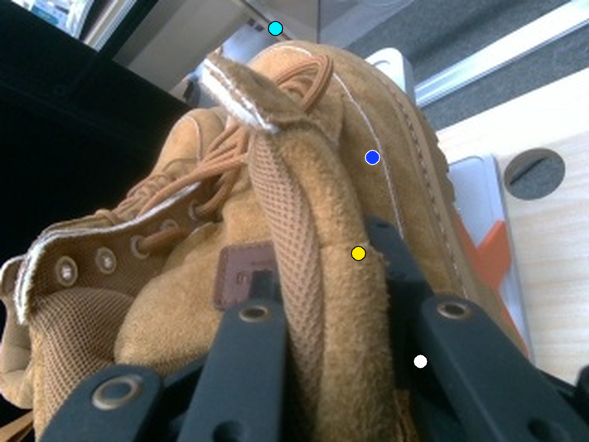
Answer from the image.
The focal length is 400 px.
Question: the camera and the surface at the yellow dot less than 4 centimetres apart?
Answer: nope

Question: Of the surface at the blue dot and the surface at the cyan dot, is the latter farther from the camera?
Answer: yep

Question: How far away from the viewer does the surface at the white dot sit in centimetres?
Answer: 7.2 centimetres

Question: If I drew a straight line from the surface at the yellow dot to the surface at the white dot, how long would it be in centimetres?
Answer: 2.3 centimetres

